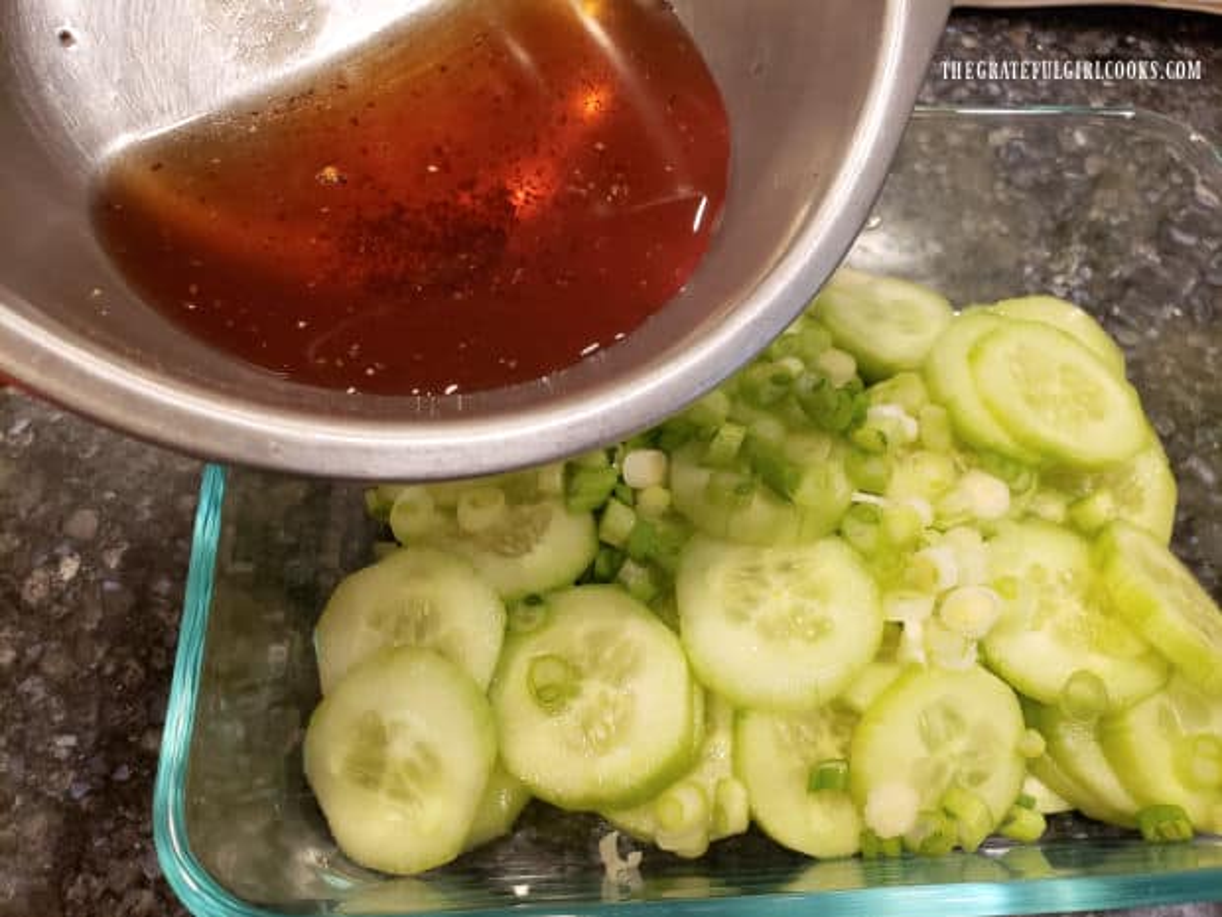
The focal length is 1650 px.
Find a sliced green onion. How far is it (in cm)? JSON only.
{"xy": [968, 817], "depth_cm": 35.6}
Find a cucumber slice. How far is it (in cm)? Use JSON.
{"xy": [401, 760], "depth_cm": 34.4}
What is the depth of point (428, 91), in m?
0.361
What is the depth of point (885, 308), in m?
0.419
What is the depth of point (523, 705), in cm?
35.7
